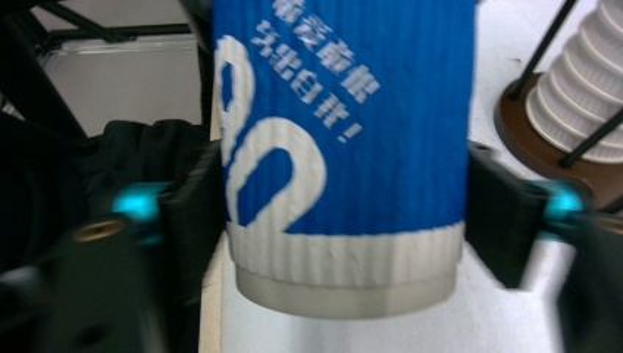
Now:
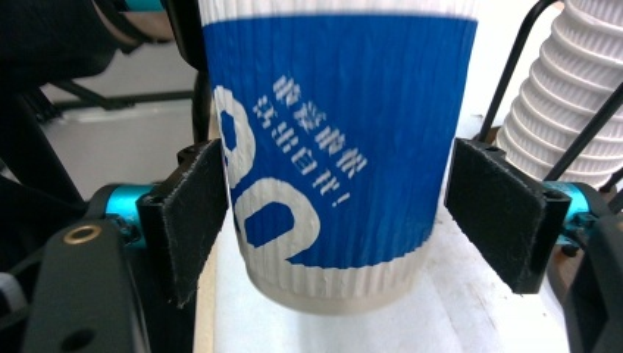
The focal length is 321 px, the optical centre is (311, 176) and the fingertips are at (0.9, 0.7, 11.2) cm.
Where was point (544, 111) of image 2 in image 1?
[588, 76]
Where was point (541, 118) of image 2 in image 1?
[583, 83]
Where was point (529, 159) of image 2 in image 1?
[560, 126]
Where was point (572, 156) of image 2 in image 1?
[609, 127]
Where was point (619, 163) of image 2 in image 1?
out of view
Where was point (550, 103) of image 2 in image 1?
[597, 69]
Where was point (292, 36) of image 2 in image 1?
out of view
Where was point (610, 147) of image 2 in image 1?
out of view
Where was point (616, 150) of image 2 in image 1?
out of view
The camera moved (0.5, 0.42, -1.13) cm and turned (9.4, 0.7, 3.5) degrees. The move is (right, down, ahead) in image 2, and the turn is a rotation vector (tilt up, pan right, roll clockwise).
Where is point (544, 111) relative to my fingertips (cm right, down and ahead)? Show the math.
Match in image 1: (588, 76)
Lens distortion: small
With the camera's turn undone = (588, 76) rotated by (-9.4, -0.7, -3.5) degrees = (566, 117)
Parallax in x = 566 − 544 = 22 px
Pixels from centre = 566 − 311 = 255 px
Depth = (focal length × move right − pixels from centre × move ahead) / parallax = (321 × 0.5 − 255 × (-1.13)) / 22 = (160.5 − (-288.15)) / 22 = 448.65 / 22 = 20.4 cm
Right of the camera ≈ 15.0 cm
Down from the camera ≈ -4.2 cm
From the fingertips = (right, down, depth) − fingertips = (15.0, -4.2, 20.4) − (0.9, 0.7, 11.2) = (14.1, -4.9, 9.2) cm
Between the fingers? no
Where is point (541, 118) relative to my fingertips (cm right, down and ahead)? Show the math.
Match in image 1: (583, 83)
Lens distortion: small
With the camera's turn undone = (583, 83) rotated by (-9.4, -0.7, -3.5) degrees = (562, 123)
Parallax in x = 562 − 541 = 21 px
Pixels from centre = 562 − 311 = 251 px
Depth = (focal length × move right − pixels from centre × move ahead) / parallax = (321 × 0.5 − 251 × (-1.13)) / 21 = (160.5 − (-283.63)) / 21 = 444.13 / 21 = 21.1 cm
Right of the camera ≈ 15.3 cm
Down from the camera ≈ -3.8 cm
From the fingertips = (right, down, depth) − fingertips = (15.3, -3.8, 21.1) − (0.9, 0.7, 11.2) = (14.4, -4.5, 9.9) cm
Between the fingers? no
